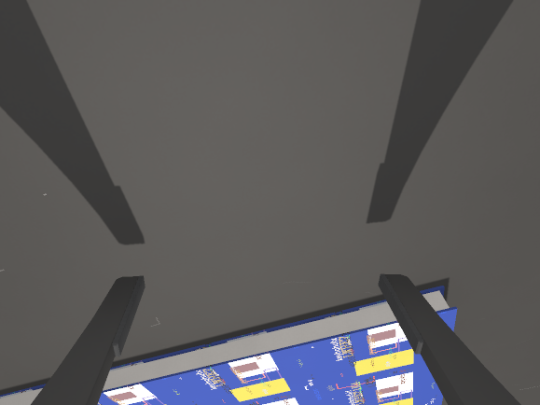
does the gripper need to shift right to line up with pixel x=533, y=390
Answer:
yes
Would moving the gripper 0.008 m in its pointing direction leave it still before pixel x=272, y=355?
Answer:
yes
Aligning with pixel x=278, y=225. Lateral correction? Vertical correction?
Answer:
0.006 m right, 0.012 m up
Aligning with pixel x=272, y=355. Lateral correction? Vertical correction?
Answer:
0.007 m right, 0.053 m down
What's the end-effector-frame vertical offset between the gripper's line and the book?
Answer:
0.078 m down
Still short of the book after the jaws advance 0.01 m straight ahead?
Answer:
yes
